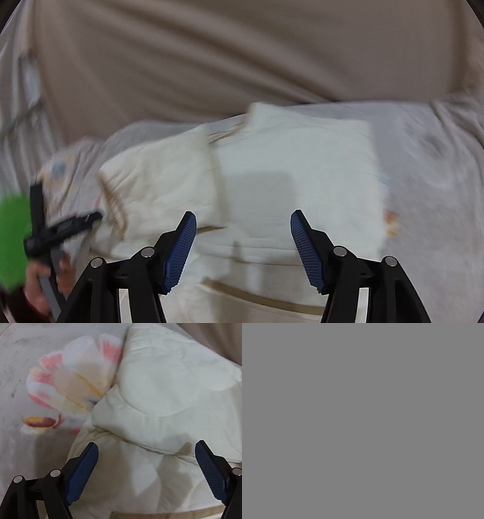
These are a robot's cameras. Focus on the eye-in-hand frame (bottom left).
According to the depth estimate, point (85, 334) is 8.8 inches from the camera.
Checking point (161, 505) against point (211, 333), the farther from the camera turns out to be point (211, 333).
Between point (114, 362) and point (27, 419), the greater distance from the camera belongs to point (114, 362).
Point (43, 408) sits 6.8 inches from the camera.
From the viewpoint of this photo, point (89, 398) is 7.5 inches away.
